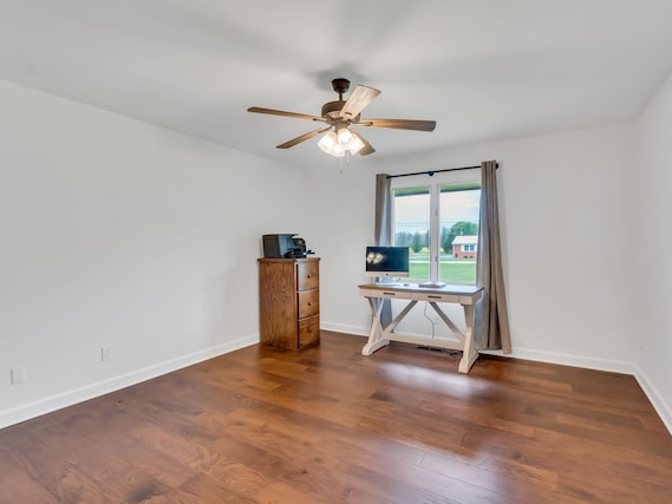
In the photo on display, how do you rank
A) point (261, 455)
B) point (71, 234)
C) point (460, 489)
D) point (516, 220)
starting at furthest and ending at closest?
point (516, 220) > point (71, 234) > point (261, 455) > point (460, 489)

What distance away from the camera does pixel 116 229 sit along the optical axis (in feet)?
9.93

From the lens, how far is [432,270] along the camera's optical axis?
13.8 ft

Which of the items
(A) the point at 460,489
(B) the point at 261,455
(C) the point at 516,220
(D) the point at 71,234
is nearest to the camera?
(A) the point at 460,489

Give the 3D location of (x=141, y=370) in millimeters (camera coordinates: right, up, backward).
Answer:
(-1742, -1060, -3193)

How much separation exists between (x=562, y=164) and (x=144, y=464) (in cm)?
418

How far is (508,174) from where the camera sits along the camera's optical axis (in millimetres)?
3684

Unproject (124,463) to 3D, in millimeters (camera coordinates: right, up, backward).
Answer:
(-1182, -1186, -1999)

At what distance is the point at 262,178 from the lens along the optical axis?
4495mm

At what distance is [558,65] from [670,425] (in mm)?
2407

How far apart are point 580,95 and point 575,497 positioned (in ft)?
8.56

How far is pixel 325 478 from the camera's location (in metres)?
1.82

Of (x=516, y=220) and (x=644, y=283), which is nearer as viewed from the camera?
(x=644, y=283)

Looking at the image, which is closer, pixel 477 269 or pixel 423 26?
pixel 423 26

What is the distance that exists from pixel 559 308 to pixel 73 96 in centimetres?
462

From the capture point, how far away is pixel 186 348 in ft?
11.8

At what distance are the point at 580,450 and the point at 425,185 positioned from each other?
2999 mm

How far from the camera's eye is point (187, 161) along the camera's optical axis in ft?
11.8

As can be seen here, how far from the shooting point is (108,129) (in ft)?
9.72

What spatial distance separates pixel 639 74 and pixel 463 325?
272 centimetres

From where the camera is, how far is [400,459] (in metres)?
1.96

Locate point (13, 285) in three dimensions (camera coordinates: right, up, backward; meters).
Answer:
(-2.21, -0.23, -2.48)

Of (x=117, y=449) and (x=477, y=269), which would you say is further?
(x=477, y=269)
